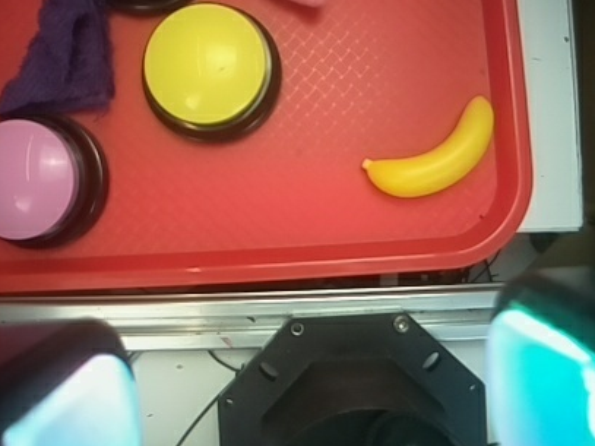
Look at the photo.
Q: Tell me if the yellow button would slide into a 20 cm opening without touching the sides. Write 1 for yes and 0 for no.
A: 1
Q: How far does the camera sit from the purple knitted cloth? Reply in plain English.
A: Its depth is about 29.5 cm.
